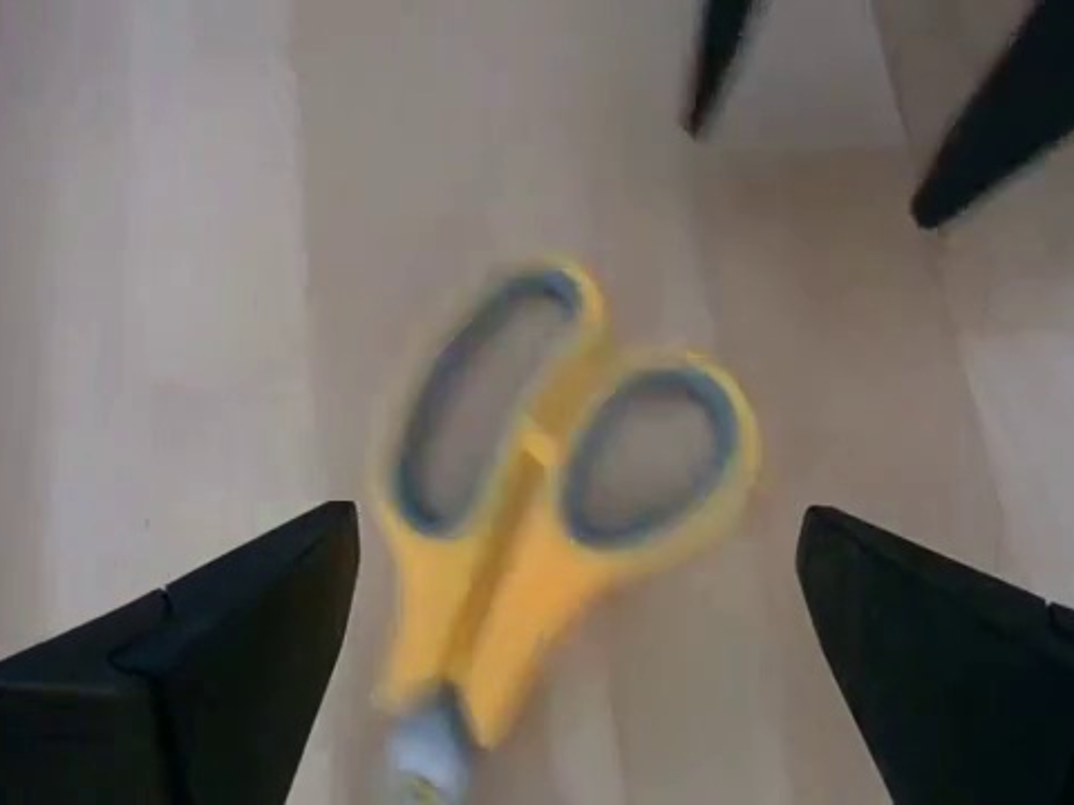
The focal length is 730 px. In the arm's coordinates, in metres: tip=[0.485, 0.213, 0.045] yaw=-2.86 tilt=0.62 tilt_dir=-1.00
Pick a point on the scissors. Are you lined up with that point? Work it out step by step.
Scissors: pixel (511, 560)
Where the gripper would land if lowered straight down: (601, 547)
Gap right in the image: about -0.018 m
Gap up in the image: about -0.002 m
Image right, in the arm's axes = (cos(yaw), sin(yaw)) = (cos(-2.86), sin(-2.86)) = (-0.961, -0.278)
Image up, in the arm's axes = (-sin(yaw), cos(yaw)) = (0.278, -0.961)
Move = gap right * image right + gap up * image up = -0.018 * (-0.961, -0.278) + (-0.002) * (0.278, -0.961) = (0.017, 0.007) m
New position = tip + move = (0.485, 0.213) + (0.017, 0.007) = (0.502, 0.220) m
Distance to move = sqrt(0.017^2 + 0.007^2) = 0.018 m
Lined up (within 0.02 m)? 0.018 < 0.02, so yes
